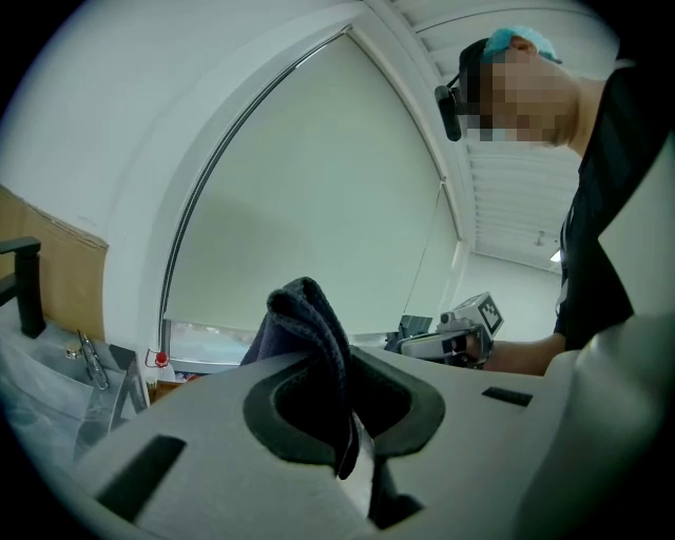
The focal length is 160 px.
<question>In this image, is pixel (x=338, y=201) over 190 cm away from the camera?</question>
<answer>No</answer>
<question>Which has the larger distance to the camera, pixel (x=445, y=272) or pixel (x=264, y=145)?</question>
<answer>pixel (x=445, y=272)</answer>
<question>how far is it pixel (x=428, y=136) to pixel (x=264, y=145)
Report lengths in centimetres. Number only.</question>
<answer>149.0</answer>
<question>What is the distance between the camera and pixel (x=428, y=136), in centimetres? Number only.</question>
<answer>111.5</answer>
<question>Measure the straight-line distance from pixel (x=445, y=272) to pixel (x=386, y=143). Report lengths in centimetres. Number only.</question>
<answer>225.0</answer>
<question>Tell me how far into the scene pixel (x=431, y=294) sits, measured from the camera. Report lengths in centimetres. Number only.</question>
<answer>204.9</answer>
